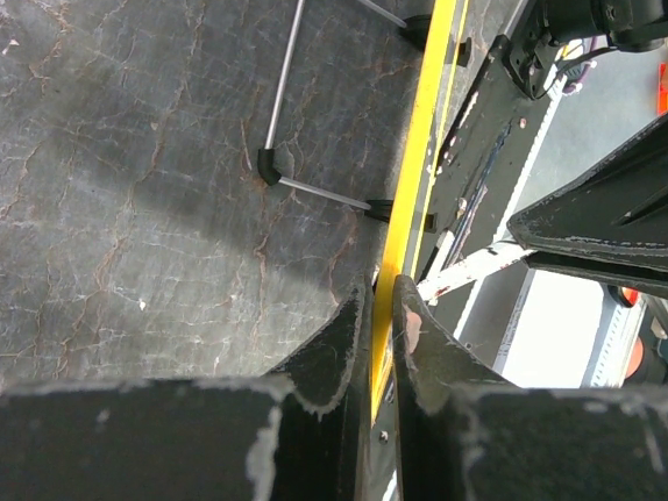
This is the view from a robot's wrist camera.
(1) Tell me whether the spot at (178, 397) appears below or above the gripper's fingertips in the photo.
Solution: below
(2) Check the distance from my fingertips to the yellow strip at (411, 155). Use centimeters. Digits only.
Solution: 4.0
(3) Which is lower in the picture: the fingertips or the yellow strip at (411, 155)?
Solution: the fingertips
